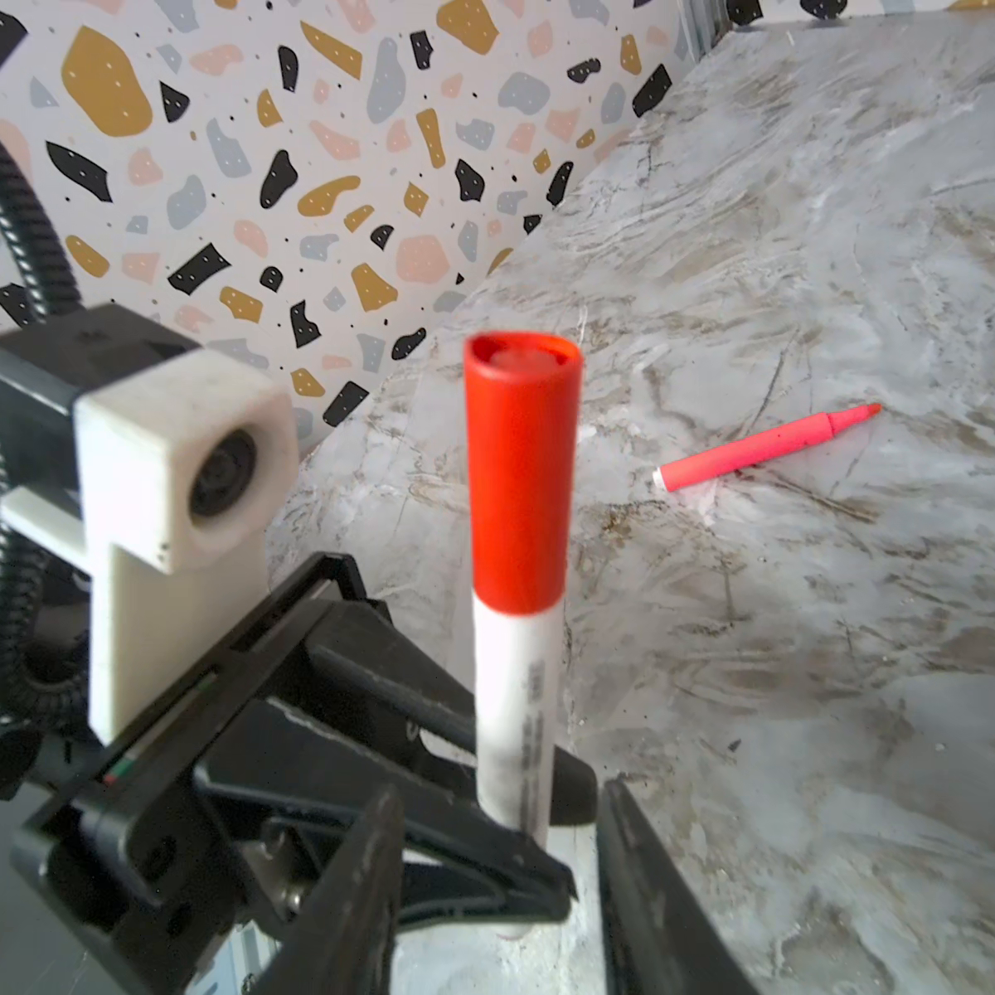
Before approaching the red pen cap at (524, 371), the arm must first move 0.2 in to the right and 2.7 in up.
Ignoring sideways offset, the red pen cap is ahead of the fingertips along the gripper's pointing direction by 0.4 in.
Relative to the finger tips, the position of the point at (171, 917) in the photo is lower.
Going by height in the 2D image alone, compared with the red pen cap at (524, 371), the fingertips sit lower.
